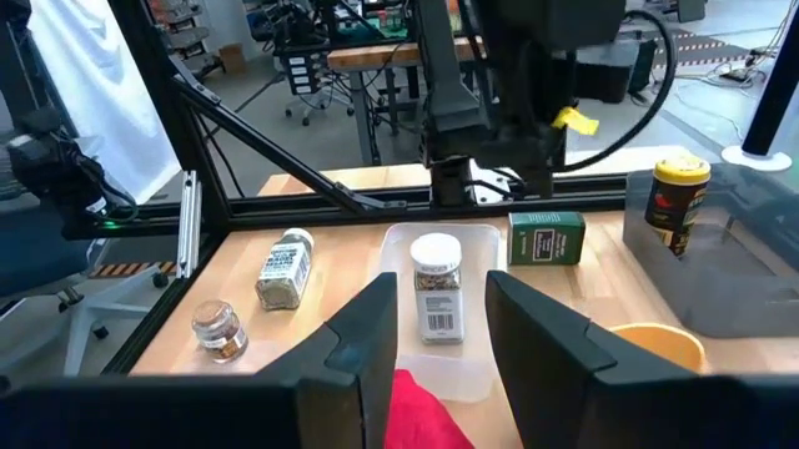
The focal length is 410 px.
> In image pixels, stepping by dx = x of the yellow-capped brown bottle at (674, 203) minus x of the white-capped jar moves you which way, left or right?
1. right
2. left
1
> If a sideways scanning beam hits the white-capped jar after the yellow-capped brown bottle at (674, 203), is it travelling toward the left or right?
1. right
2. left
2
